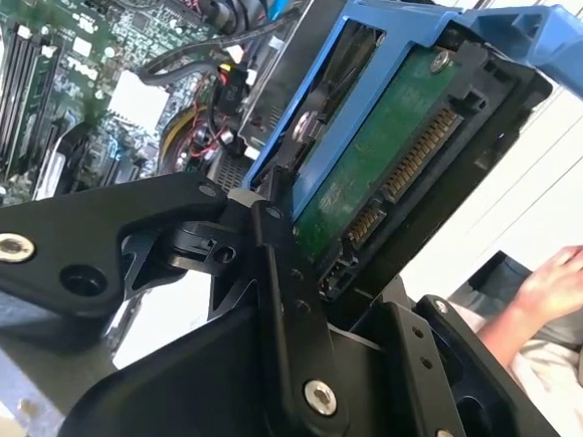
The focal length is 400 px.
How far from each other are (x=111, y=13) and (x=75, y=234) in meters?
0.34

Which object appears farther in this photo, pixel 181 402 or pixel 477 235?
pixel 477 235

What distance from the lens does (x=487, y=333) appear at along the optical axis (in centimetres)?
69.4

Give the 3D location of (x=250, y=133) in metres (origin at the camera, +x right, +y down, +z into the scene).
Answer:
(-0.026, -0.054, 0.253)

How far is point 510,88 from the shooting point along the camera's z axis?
8.4 centimetres

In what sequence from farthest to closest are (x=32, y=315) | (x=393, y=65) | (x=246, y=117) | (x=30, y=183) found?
(x=30, y=183)
(x=246, y=117)
(x=393, y=65)
(x=32, y=315)

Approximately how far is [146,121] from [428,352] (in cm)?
35.9

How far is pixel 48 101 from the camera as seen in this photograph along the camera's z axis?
1.230 feet

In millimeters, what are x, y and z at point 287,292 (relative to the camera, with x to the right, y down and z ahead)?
(-1, 16, 85)

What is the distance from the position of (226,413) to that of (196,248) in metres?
0.05

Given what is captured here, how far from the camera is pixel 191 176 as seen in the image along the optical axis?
114 mm

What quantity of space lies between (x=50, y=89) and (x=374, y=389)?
40.5 cm

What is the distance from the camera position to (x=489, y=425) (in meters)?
0.09

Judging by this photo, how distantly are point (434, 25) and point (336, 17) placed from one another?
136mm

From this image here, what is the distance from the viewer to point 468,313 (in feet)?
2.48

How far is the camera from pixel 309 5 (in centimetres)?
22.0

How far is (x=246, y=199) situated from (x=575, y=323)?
35.92 inches

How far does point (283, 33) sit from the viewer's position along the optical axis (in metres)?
0.26

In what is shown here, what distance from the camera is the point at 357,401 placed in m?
0.08

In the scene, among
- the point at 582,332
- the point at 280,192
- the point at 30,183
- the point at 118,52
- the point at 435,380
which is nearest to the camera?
the point at 435,380

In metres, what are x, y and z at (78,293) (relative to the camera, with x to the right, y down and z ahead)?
(-0.036, 0.013, 0.067)

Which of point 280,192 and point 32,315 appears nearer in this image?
point 32,315
